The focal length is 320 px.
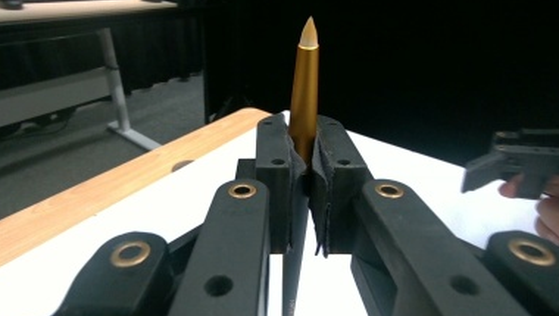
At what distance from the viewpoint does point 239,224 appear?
6.5cm

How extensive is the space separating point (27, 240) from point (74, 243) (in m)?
0.061

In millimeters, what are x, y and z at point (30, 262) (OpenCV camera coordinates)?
(-243, 102, 306)

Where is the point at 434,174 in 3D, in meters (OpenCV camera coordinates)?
(0.238, 0.025, 0.492)

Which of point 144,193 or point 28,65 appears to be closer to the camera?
point 144,193

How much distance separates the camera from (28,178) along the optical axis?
148.3 centimetres

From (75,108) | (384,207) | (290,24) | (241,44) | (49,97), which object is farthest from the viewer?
(75,108)

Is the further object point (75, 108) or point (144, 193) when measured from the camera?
point (75, 108)

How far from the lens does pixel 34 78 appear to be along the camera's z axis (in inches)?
64.13

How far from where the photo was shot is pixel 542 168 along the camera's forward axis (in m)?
0.250

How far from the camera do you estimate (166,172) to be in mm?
474

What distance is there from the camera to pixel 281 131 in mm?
103

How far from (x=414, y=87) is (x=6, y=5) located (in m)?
1.299

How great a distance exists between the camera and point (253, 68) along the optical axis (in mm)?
1355

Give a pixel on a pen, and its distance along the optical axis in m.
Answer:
(303, 90), 0.098 m

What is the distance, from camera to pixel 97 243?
33.2 cm

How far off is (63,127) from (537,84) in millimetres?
2252

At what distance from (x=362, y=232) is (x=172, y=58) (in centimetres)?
278.7
